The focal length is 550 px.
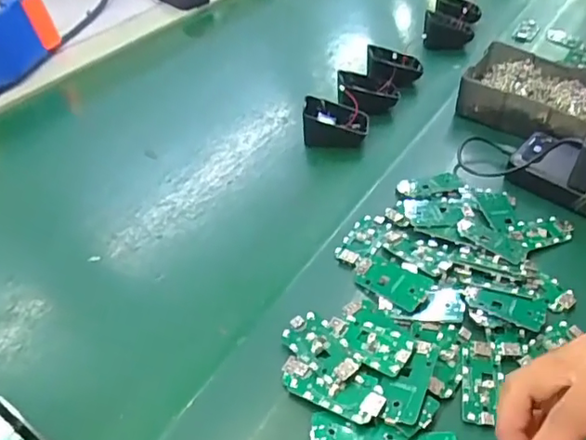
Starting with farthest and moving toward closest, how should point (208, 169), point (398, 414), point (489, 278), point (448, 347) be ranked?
point (208, 169)
point (489, 278)
point (448, 347)
point (398, 414)

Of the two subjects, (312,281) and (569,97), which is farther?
(569,97)

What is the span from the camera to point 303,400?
14.09 inches

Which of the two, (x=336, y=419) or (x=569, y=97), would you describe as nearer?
(x=336, y=419)

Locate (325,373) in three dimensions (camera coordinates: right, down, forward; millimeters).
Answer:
(24, 103, 364)

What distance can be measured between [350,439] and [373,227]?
0.671ft

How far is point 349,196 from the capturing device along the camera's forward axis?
559 millimetres

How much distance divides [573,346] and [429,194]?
25.7 centimetres

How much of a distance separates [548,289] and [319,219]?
228 mm

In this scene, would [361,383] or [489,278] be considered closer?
[361,383]

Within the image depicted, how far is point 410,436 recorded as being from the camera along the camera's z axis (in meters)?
0.331

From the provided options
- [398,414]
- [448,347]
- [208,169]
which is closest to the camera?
[398,414]

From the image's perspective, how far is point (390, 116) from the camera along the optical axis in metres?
0.651

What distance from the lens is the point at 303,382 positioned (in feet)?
1.189

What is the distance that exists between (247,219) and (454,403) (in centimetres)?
27.6

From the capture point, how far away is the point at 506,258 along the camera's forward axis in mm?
442

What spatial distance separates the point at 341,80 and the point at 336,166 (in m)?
0.114

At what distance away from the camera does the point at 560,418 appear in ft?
0.788

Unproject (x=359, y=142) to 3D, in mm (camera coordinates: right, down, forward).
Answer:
(76, -79, 594)

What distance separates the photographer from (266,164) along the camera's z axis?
1.887ft

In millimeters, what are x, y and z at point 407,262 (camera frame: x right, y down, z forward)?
(94, 35, 434)

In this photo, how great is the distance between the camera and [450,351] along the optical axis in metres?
0.378

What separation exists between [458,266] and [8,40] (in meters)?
0.558
